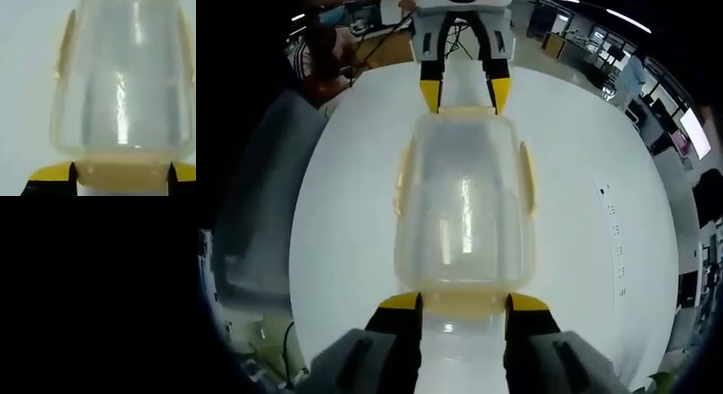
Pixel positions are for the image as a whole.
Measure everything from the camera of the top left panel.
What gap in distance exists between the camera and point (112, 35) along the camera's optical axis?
210 mm

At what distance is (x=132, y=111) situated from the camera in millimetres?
196

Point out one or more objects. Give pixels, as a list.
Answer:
- clear plastic food container (124, 69)

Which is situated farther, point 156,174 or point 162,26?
point 162,26

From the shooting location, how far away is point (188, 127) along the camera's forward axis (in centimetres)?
19.0

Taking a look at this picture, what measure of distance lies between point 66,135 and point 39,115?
51mm

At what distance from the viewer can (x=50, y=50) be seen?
0.283 metres

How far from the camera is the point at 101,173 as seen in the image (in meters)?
0.116

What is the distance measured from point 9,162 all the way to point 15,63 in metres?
0.155

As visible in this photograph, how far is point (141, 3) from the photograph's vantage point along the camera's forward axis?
0.210 m

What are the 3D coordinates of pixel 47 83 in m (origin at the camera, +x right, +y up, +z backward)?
(-0.072, 0.020, -0.264)

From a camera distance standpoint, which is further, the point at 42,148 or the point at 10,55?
the point at 10,55

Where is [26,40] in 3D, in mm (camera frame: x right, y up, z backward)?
(-126, 96, -303)

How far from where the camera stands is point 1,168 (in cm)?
23.6

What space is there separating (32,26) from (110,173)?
29.0 cm

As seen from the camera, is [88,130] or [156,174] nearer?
[156,174]

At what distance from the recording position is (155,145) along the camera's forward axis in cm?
18.3

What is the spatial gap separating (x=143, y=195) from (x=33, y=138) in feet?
0.500
